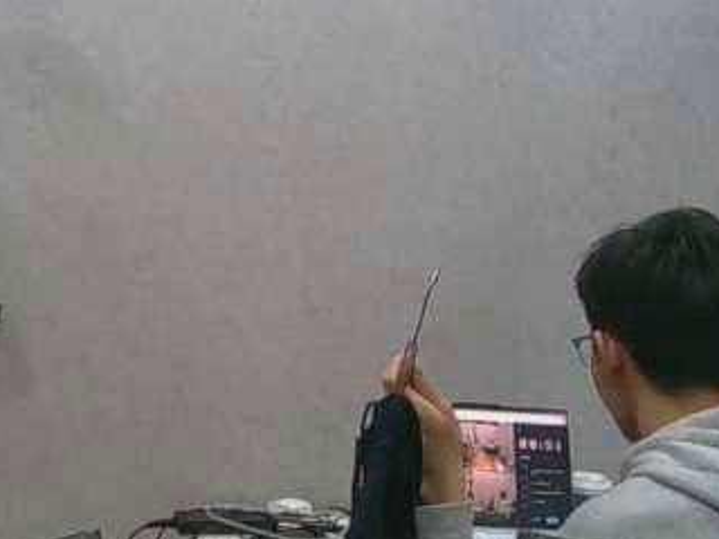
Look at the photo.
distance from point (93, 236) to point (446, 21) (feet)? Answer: 2.7 feet
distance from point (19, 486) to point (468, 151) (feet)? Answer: 3.8 feet
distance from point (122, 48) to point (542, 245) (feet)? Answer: 3.1 feet
